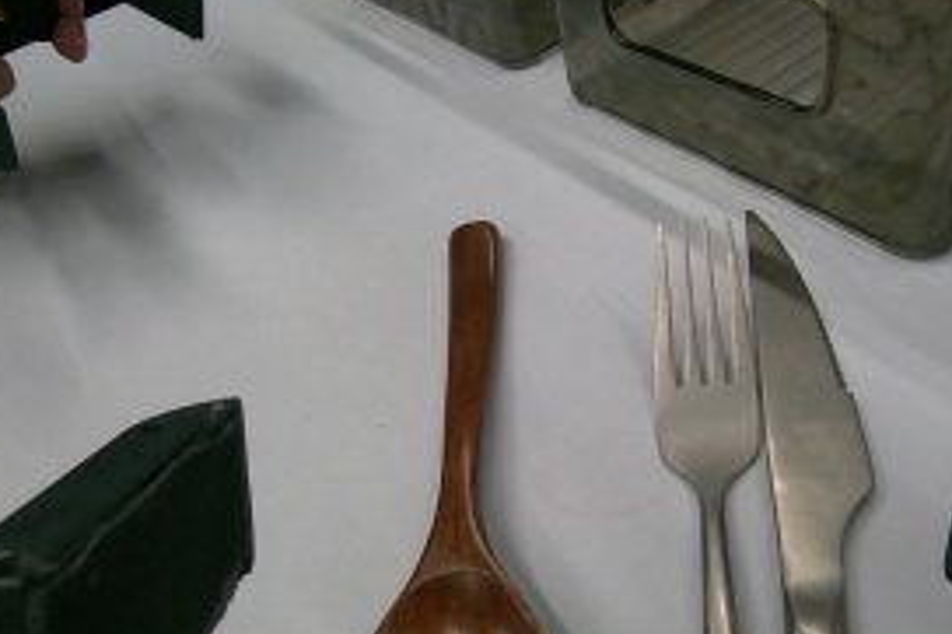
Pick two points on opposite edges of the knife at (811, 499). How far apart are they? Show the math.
Actual span ≈ 1.8 cm
Edges: (774, 503), (864, 495)
Span in the image = √((864 − 774)² + (503 − 495)²) = 90 px
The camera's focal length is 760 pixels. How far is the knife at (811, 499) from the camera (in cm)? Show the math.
Depth = focal length × actual span / span in the image = 760 × 1.8 / 90 = 15.2 cm
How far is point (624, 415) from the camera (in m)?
0.18
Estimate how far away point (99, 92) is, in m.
0.39
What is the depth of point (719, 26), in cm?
22.3
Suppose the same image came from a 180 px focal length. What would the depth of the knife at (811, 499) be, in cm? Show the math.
Depth = focal length × actual span / span in the image = 180 × 1.8 / 90 = 3.6 cm
